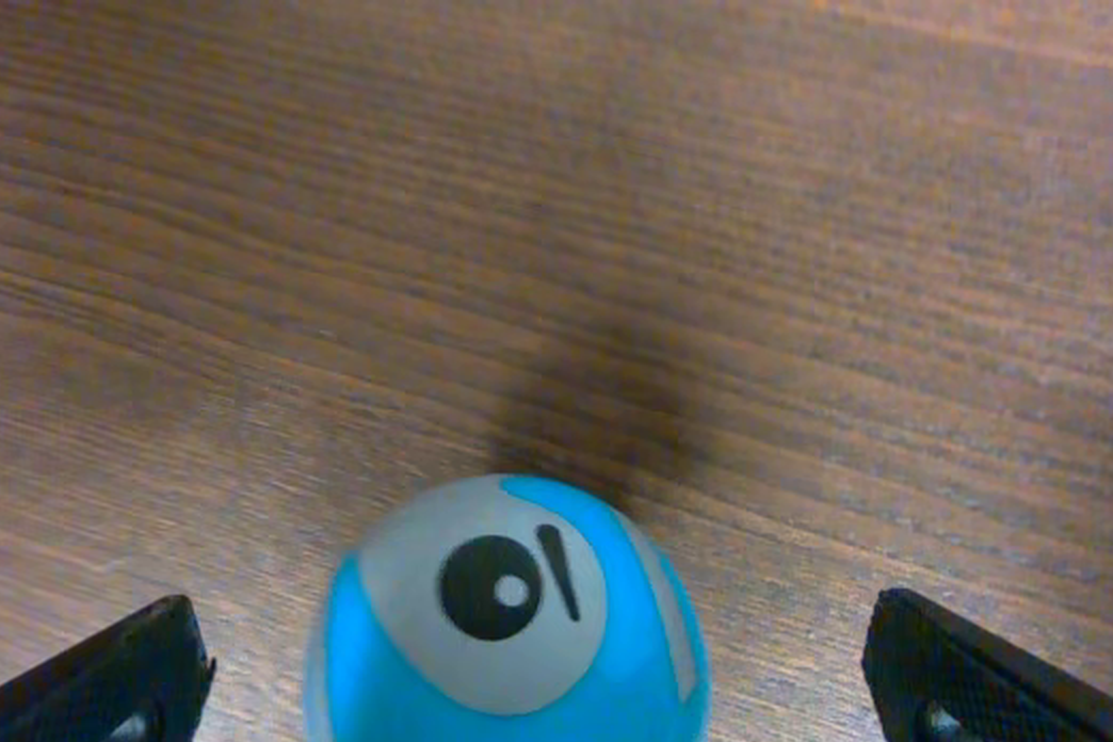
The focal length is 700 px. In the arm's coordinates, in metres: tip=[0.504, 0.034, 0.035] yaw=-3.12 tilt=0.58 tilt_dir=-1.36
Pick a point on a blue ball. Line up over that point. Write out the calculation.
Blue ball: at (506, 640)
Spot straight below the gripper: (537, 630)
Error right in the image ≈ -0.003 m
Error up in the image ≈ 0.001 m
Image right, in the arm's axes = (cos(yaw), sin(yaw)) = (cos(-3.12), sin(-3.12)) = (-1.000, -0.022)
Image up, in the arm's axes = (-sin(yaw), cos(yaw)) = (0.022, -1.000)
Move = error right · image right + error up · image up = -0.003 · (-1.000, -0.022) + 0.001 · (0.022, -1.000) = (0.003, -0.001) m
Goal = tip + move = (0.504, 0.034) + (0.003, -0.001) = (0.507, 0.033) m
Distance to move = √(0.003² + (-0.001)²) = 0.003 m
Lined up already (within 0.02 m)? 0.003 < 0.02, so yes
